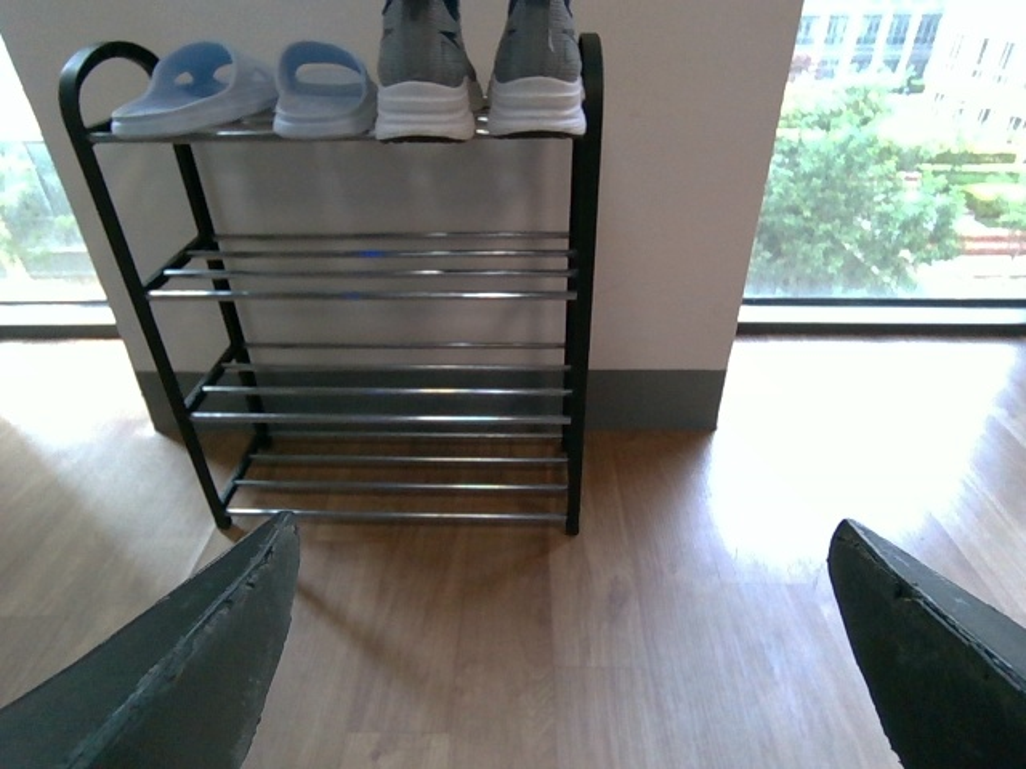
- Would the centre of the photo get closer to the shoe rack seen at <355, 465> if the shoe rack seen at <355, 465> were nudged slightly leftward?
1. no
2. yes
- 1
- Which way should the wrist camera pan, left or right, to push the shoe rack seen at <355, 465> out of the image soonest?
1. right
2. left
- 1
